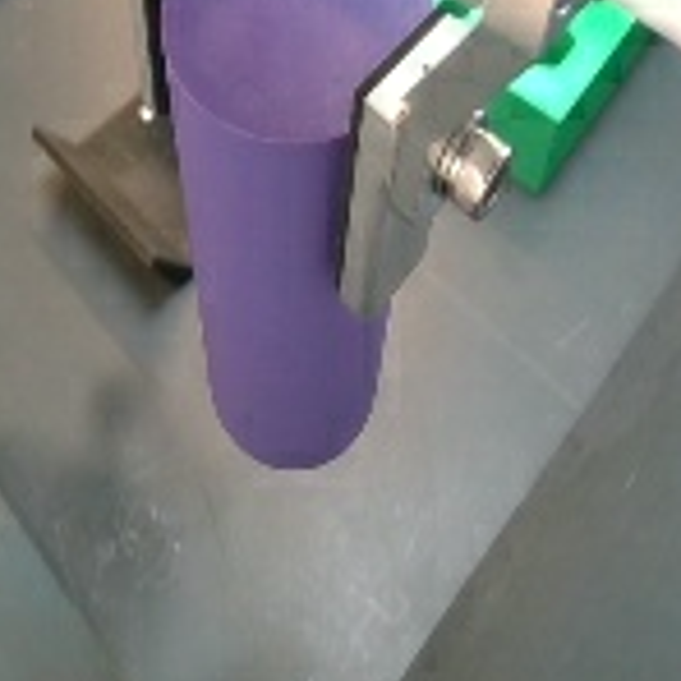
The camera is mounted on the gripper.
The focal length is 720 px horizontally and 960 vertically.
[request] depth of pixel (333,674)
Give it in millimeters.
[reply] 339
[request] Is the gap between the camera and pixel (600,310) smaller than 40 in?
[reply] Yes
